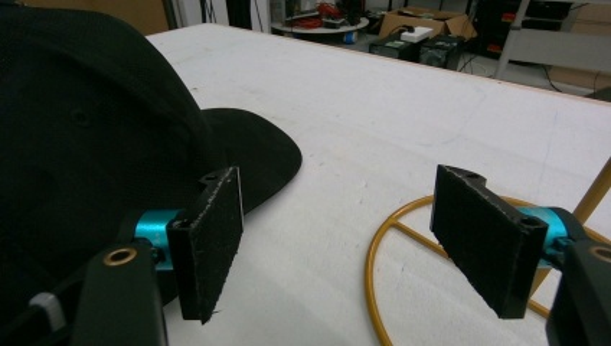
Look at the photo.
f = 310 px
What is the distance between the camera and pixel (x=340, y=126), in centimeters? Approximately 30.9 centimeters.
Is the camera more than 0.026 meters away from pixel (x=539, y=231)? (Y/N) Y.
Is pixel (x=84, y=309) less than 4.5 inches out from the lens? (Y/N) Y.
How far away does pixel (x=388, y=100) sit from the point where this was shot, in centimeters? Approximately 35.7 centimeters.
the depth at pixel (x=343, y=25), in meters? Approximately 3.032 meters.
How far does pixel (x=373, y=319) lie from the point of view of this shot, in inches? Approximately 5.9 inches.
